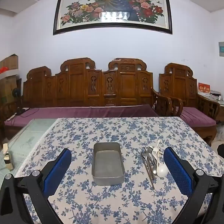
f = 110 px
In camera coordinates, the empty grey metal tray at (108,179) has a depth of 34 cm.
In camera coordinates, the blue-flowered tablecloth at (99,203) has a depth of 29 cm.
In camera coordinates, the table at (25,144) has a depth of 55 cm.
